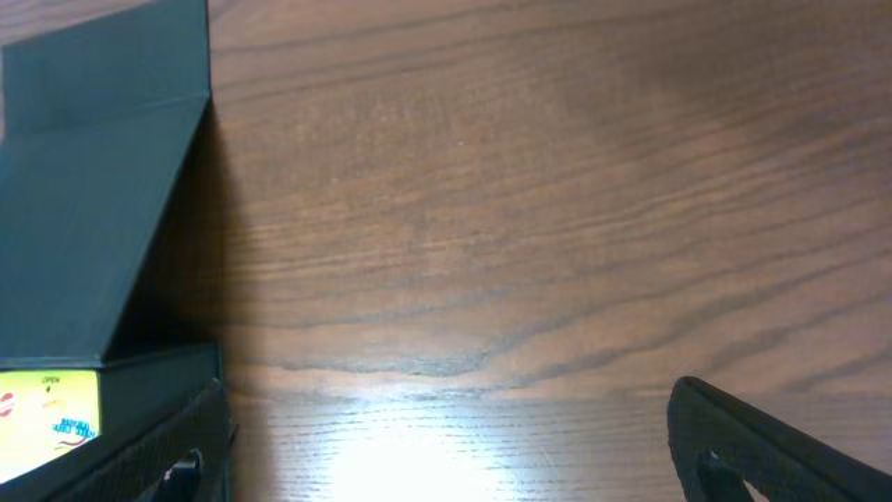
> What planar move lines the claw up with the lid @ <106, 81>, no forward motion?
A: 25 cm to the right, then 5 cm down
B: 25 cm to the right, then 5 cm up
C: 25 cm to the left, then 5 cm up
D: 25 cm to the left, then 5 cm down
C
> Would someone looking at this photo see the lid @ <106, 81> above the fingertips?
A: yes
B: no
A
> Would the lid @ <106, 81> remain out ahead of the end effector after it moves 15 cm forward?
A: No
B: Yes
B
